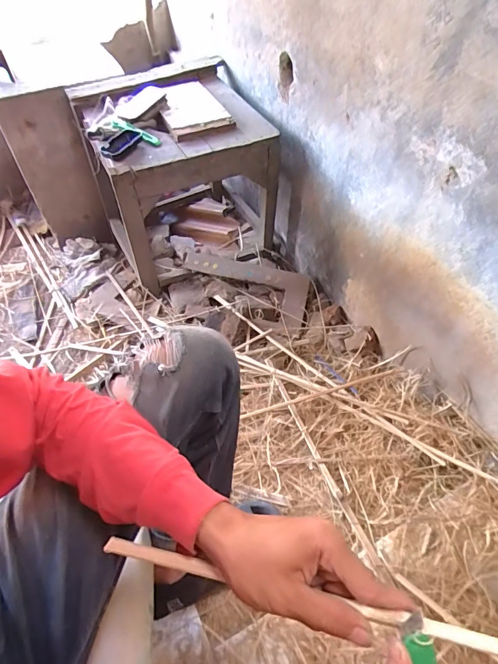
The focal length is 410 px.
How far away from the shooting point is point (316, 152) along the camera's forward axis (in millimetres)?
998

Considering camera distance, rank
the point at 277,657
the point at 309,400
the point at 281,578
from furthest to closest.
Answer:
1. the point at 309,400
2. the point at 277,657
3. the point at 281,578

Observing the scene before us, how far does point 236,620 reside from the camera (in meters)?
0.728

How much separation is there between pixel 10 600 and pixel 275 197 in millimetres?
1083

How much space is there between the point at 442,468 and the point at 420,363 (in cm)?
23.4

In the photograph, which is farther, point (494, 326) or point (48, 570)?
point (494, 326)

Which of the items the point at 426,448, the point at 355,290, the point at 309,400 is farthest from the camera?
the point at 355,290

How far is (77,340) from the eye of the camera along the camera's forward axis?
1160 millimetres

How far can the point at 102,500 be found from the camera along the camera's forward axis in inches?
14.87

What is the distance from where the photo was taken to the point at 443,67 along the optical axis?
63.3 cm

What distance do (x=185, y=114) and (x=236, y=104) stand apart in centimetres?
17.3

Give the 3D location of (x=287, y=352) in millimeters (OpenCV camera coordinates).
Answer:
(103, 56, 1103)

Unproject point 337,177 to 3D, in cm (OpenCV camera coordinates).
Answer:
(20.6, -36.0, 96.3)

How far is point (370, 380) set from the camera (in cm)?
98.8

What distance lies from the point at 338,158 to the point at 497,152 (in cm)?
38.5

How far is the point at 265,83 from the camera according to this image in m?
1.061

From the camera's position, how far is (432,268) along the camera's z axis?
81.9 cm

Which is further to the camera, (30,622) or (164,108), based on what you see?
(164,108)

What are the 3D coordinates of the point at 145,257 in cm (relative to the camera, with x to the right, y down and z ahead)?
(-31.1, -22.4, 124.4)

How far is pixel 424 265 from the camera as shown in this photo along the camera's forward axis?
83.3 centimetres

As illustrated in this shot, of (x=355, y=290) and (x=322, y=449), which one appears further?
(x=355, y=290)

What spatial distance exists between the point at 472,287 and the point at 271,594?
25.99 inches

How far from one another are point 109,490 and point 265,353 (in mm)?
764
